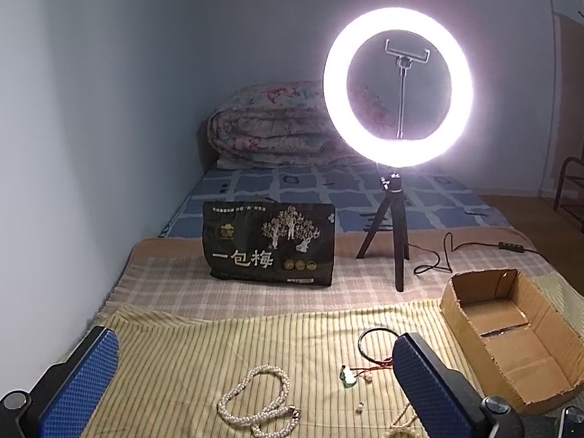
Question: If you were aiming the camera, would you swing it right or left to put the tripod at pixel (398, 225) dead centre?
Answer: right

Question: Is the empty cardboard box at pixel (515, 339) most distant from the left or right edge of the photo?
Answer: left

